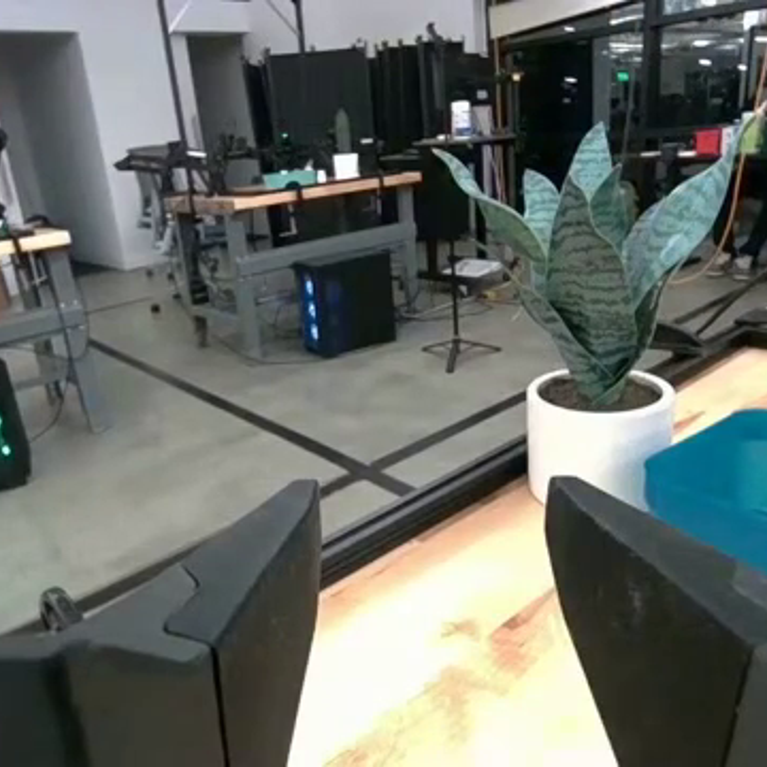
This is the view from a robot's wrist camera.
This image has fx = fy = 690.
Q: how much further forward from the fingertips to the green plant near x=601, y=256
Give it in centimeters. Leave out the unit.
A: 28.1
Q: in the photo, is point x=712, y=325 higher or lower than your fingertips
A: higher
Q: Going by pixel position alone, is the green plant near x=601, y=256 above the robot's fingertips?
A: yes
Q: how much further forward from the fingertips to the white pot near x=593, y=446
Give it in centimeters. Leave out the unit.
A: 30.0
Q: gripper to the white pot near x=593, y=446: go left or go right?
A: right
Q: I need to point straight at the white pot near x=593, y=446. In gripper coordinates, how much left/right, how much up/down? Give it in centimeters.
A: 12.4 right, 12.6 down
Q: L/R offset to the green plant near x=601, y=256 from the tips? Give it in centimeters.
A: 11.1 right
